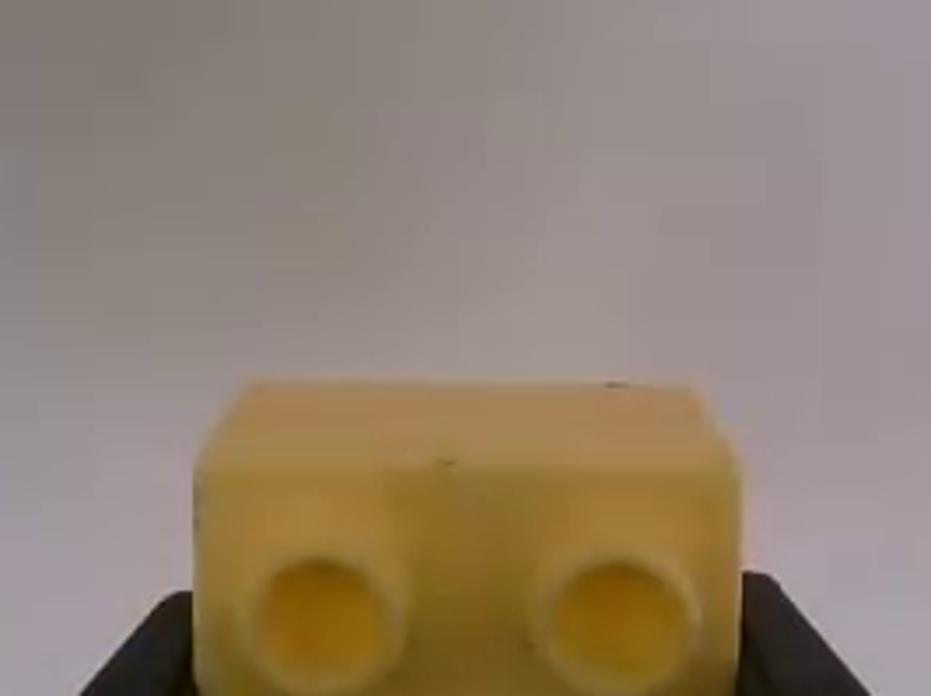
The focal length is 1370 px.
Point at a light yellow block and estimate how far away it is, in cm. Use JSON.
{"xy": [474, 589], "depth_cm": 7.8}
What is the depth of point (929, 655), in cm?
17.9
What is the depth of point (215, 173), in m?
0.142
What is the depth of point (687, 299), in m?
0.157
